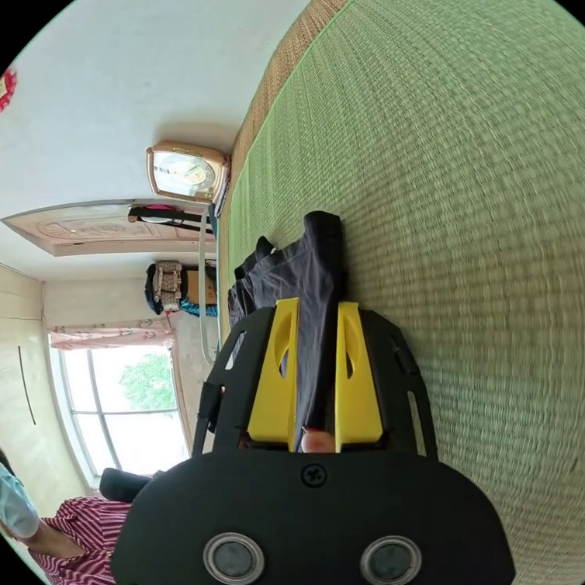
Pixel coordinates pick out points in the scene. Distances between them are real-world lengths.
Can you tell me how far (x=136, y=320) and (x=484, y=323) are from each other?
390.0 cm

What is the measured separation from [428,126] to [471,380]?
0.181 metres

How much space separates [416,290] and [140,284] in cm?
388.0

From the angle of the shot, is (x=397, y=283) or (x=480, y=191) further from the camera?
(x=397, y=283)

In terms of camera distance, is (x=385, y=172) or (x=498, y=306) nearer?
(x=498, y=306)

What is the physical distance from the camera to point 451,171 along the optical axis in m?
0.109

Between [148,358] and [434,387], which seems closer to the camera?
[434,387]

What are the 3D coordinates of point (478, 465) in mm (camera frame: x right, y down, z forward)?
(111, 105, 75)

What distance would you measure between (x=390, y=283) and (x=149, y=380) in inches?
164.11

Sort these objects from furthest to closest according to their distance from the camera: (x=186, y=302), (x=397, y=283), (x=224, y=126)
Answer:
(x=186, y=302), (x=224, y=126), (x=397, y=283)

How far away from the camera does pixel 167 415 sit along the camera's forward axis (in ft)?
10.539

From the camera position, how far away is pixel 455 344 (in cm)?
10.8

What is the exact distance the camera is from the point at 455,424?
0.098 metres

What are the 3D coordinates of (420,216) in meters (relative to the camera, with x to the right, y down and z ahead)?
(0.090, -0.056, 0.134)

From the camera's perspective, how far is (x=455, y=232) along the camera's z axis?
0.111 m

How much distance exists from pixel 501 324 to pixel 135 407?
4584 millimetres

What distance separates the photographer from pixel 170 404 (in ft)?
10.640

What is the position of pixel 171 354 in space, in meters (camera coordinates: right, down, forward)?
(-1.960, 0.947, 3.176)

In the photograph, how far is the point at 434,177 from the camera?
0.122m

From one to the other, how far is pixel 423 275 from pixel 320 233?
0.101m

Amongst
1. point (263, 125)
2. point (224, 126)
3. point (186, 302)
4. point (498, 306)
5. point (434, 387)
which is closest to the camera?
point (498, 306)

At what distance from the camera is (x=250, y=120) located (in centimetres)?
65.0

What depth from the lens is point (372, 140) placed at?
0.569ft
